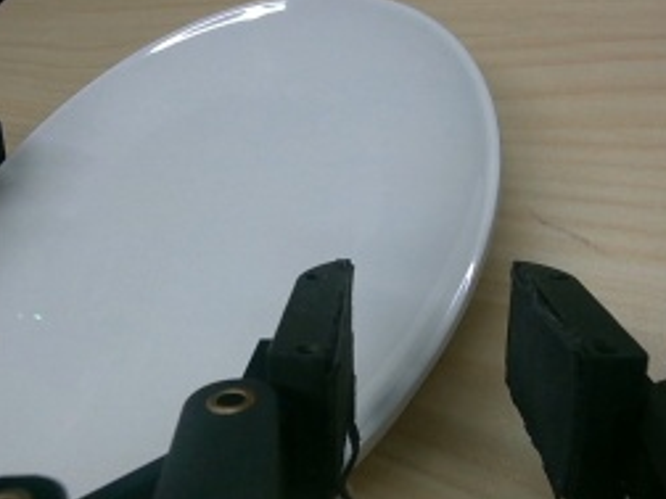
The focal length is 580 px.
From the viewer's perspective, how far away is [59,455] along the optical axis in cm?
17.5

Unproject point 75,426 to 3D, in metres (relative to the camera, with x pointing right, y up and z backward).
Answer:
(-0.078, -0.054, -0.180)

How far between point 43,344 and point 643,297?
0.187m

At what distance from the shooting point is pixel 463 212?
0.457ft

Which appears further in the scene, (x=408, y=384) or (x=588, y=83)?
(x=588, y=83)

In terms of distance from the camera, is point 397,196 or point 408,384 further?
point 397,196

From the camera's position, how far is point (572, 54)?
0.620ft

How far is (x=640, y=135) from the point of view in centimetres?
15.9

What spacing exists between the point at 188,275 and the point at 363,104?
0.270 feet

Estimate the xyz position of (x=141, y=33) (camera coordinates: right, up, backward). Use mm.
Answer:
(-105, 120, -332)

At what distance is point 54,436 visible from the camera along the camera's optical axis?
7.08 inches

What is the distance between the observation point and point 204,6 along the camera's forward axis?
0.320 m

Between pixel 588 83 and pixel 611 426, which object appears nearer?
pixel 611 426

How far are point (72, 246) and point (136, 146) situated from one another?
4.7cm

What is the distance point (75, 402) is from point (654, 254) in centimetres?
17.4

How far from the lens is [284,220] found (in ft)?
0.628

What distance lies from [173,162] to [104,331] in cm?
6.9

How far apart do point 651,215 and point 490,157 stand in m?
0.048

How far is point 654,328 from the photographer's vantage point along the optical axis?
0.127m

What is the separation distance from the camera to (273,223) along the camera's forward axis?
0.632ft

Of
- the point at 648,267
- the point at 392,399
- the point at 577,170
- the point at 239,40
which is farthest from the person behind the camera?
the point at 239,40

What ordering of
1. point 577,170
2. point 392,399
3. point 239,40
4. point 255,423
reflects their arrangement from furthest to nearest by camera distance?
1. point 239,40
2. point 577,170
3. point 392,399
4. point 255,423

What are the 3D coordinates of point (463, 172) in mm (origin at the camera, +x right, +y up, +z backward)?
(35, 20, -151)
